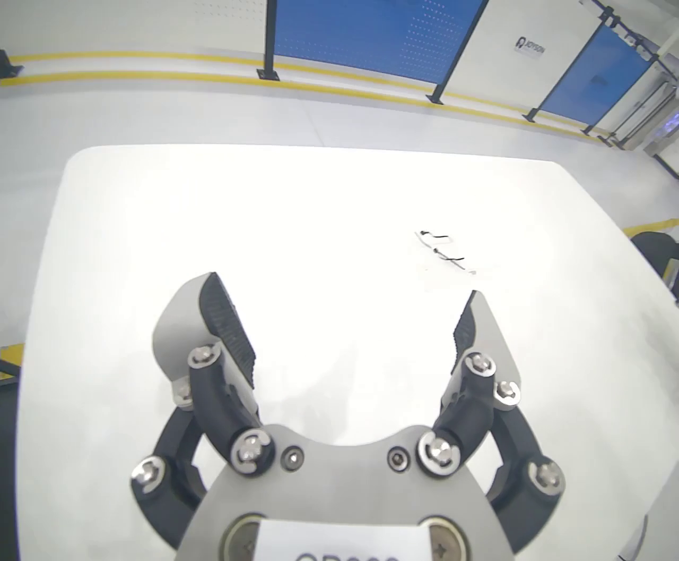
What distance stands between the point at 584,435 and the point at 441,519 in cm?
34.2

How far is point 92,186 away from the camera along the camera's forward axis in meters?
0.243

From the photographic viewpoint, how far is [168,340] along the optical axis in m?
0.084

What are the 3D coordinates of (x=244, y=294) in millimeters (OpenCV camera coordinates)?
(-94, 13, 234)

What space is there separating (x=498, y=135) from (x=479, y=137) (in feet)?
1.172

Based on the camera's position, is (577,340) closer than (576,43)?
Yes

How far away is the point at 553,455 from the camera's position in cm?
23.6

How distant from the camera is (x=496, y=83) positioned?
231.7 centimetres

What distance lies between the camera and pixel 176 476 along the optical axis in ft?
0.221

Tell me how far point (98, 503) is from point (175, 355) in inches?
6.05

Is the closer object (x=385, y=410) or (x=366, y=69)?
(x=385, y=410)

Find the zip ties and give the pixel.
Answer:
(453, 259)

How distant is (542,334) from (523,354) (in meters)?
0.051

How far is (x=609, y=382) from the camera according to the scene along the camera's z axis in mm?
303

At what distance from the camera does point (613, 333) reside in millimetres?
354

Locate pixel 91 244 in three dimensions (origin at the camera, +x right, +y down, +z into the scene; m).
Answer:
(-0.228, -0.033, 0.215)

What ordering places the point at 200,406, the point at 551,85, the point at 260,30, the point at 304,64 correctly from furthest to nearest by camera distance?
1. the point at 551,85
2. the point at 304,64
3. the point at 260,30
4. the point at 200,406

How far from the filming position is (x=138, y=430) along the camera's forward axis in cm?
16.3
